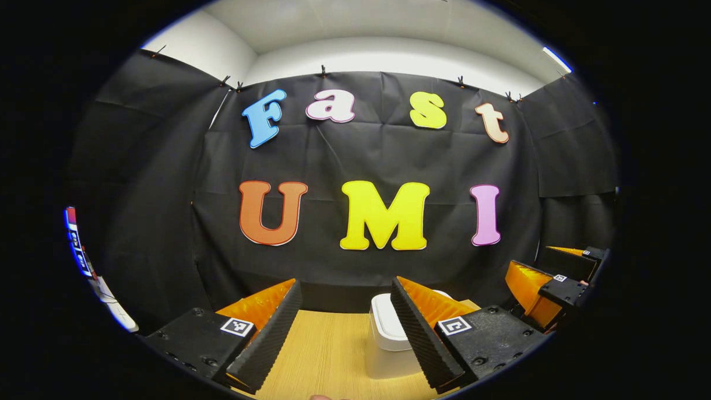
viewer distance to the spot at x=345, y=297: 0.624 m
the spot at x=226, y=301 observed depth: 0.558 m
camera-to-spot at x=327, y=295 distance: 0.618 m
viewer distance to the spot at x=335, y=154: 0.718 m
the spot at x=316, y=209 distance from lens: 0.677 m
